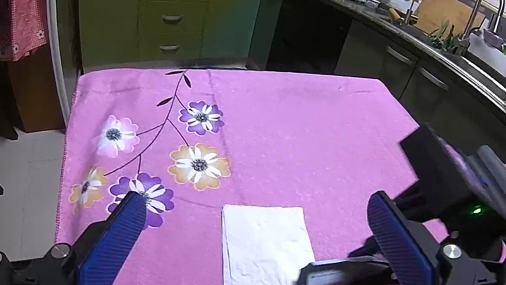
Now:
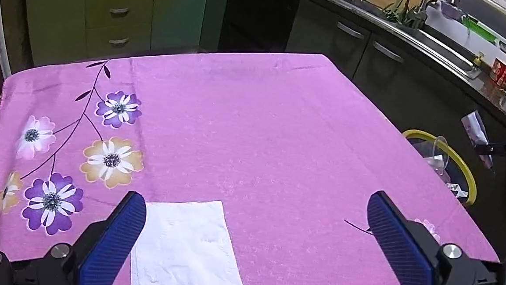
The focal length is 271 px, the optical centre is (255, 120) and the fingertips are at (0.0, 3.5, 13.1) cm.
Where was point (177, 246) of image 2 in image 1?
[264, 244]
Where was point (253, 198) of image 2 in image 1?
[327, 206]
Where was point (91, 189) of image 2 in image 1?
[181, 190]
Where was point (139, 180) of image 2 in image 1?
[227, 185]
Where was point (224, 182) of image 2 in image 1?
[302, 190]
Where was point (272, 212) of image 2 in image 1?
[343, 219]
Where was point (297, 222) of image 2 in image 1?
[364, 229]
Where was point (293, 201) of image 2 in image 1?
[360, 211]
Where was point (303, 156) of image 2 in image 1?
[367, 172]
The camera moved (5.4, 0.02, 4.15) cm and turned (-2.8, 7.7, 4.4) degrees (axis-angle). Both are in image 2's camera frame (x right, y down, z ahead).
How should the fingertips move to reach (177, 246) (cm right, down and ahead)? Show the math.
In image 1: (264, 244)
Lens distortion: too large to triangulate
Depth ≈ 21.4 cm
Right of the camera ≈ -7.0 cm
Down from the camera ≈ 11.2 cm
From the fingertips = (right, down, depth) - fingertips = (-7.0, 11.2, 21.4) - (0.0, 3.5, 13.1) = (-7.0, 7.7, 8.3) cm
Would the fingertips close on that exact spot? no
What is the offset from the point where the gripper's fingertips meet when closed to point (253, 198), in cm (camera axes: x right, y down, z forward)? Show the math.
In image 1: (327, 206)
Lens distortion: too large to triangulate
Depth ≈ 27.7 cm
Right of the camera ≈ -0.2 cm
Down from the camera ≈ 8.2 cm
From the fingertips = (right, down, depth) - fingertips = (-0.2, 8.2, 27.7) - (0.0, 3.5, 13.1) = (-0.2, 4.7, 14.6) cm
Would the fingertips close on that exact spot? no
